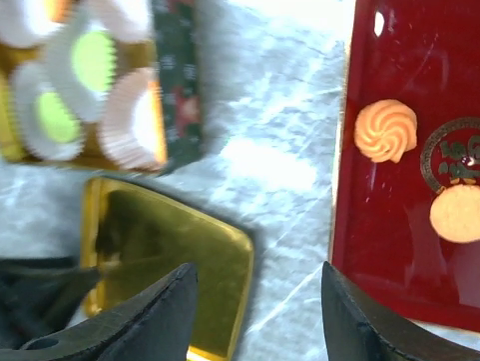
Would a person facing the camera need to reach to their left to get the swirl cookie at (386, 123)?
Yes.
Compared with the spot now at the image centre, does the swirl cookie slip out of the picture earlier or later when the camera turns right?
Later.
